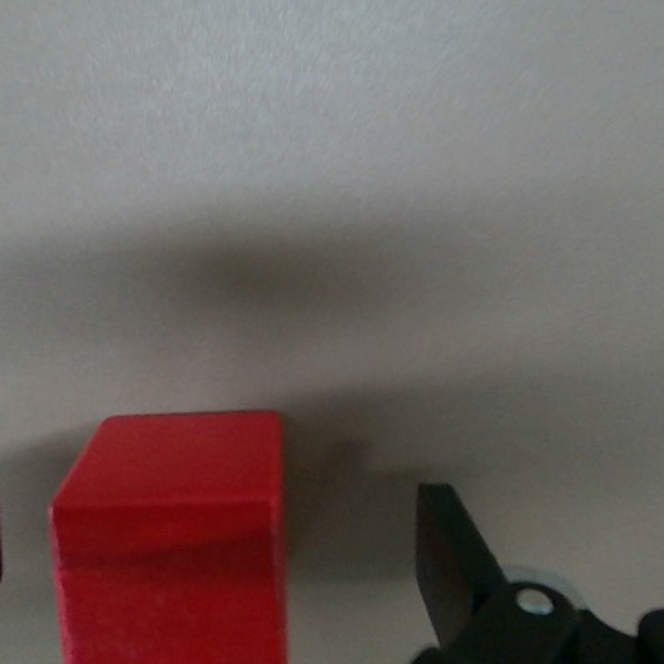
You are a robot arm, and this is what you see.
How far sideways must you move the gripper to be aligned with the block at pixel <172, 537> (cm)? Digits only. Count right as positive.
-0.6
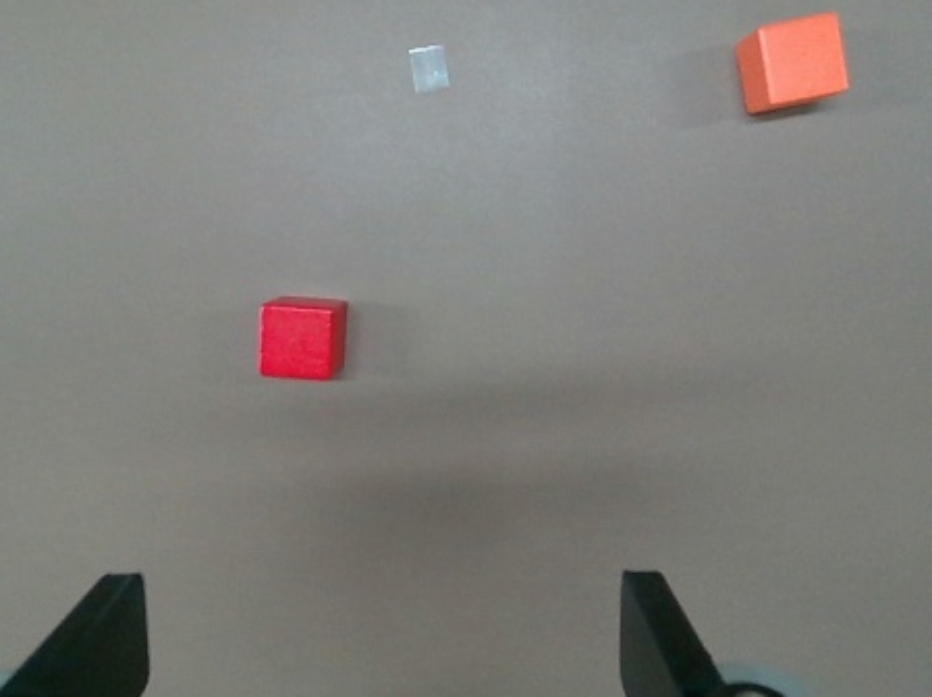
How far sideways must you move the gripper to be aligned with the red block at pixel <302, 337> (cm)? Digits only. Use signs: + is right.
-7.9
